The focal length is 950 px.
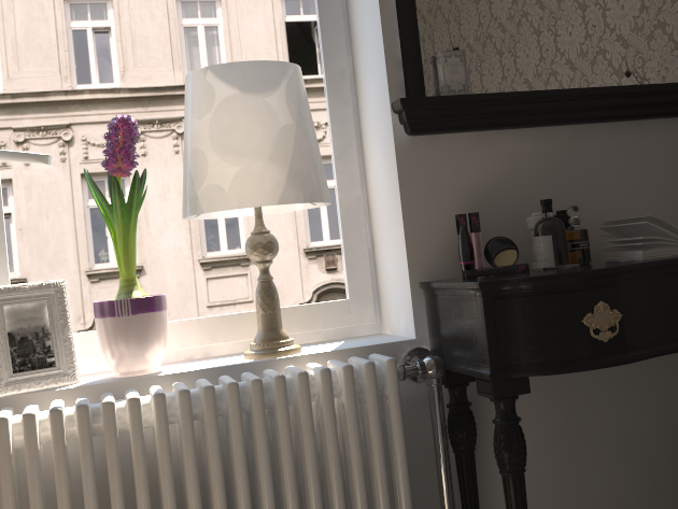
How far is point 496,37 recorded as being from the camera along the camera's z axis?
2254 millimetres

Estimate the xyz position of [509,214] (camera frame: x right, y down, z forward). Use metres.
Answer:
(0.41, -0.10, 2.25)

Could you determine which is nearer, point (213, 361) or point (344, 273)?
point (213, 361)

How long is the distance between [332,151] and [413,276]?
43 centimetres

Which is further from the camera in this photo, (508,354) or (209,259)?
(209,259)

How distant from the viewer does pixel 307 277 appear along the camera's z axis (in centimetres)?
239

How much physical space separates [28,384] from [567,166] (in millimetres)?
1323

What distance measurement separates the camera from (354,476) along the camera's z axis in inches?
77.8

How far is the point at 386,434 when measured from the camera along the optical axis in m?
2.05

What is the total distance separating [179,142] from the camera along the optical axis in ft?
7.60

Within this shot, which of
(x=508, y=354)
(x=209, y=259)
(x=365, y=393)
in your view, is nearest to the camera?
(x=508, y=354)

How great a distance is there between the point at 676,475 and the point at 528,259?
66cm

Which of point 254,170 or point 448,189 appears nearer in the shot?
point 254,170

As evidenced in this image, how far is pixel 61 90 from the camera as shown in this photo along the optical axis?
7.39 feet

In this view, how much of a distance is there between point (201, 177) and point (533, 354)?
80cm

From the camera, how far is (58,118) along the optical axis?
2.25 meters

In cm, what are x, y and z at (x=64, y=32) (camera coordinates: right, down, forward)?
(-65, -52, 226)

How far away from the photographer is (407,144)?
219 cm

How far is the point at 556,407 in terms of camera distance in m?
2.27

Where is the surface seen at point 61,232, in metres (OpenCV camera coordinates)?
(-0.64, -0.05, 2.24)

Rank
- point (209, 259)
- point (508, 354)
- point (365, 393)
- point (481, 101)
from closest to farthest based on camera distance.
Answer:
point (508, 354) → point (365, 393) → point (481, 101) → point (209, 259)

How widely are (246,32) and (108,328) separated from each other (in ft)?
2.67

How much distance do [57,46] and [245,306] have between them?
76 cm
